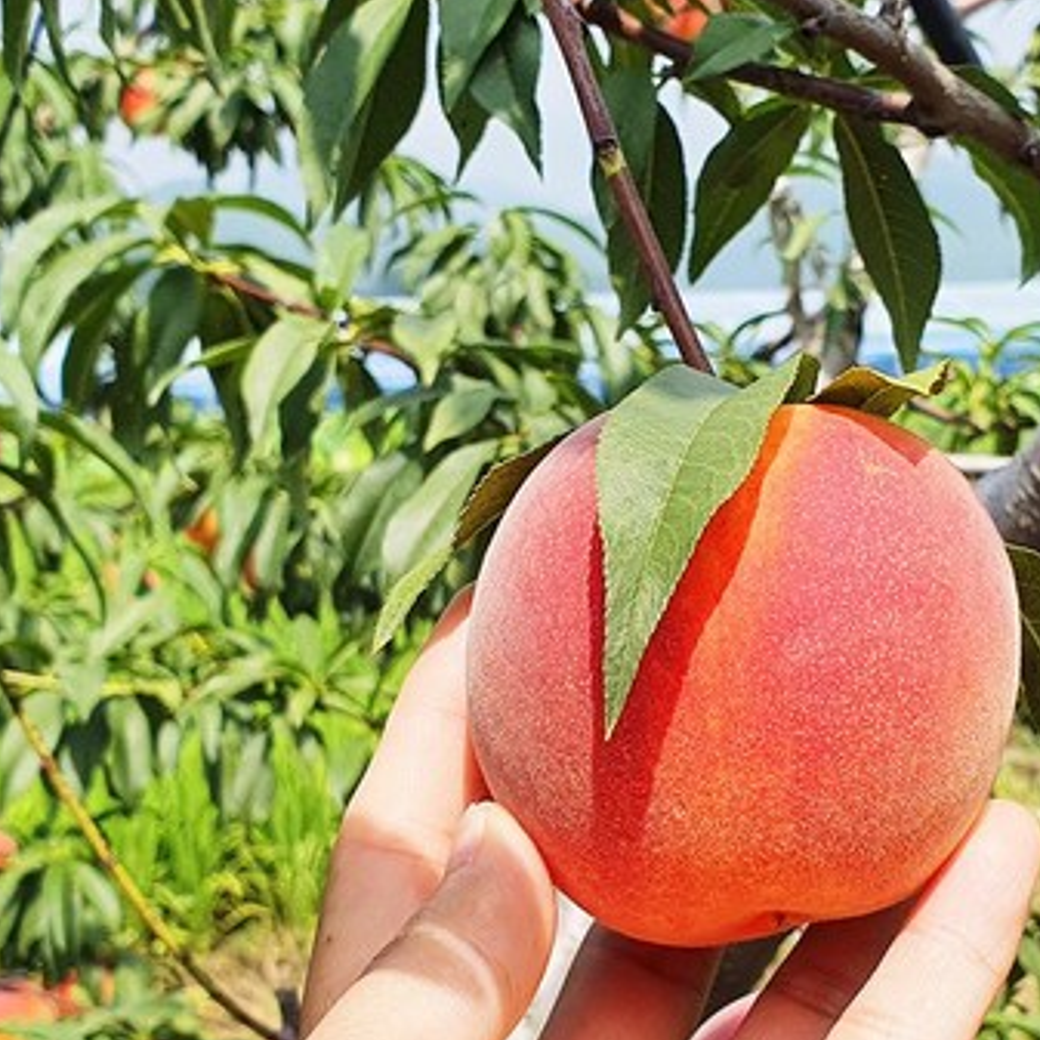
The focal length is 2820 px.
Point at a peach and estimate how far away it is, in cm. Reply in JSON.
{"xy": [757, 689], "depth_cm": 46.8}
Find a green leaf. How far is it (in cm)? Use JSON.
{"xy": [671, 492], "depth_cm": 43.3}
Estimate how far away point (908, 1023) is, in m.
0.538
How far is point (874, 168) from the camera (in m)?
0.590
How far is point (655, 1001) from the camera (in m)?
0.597
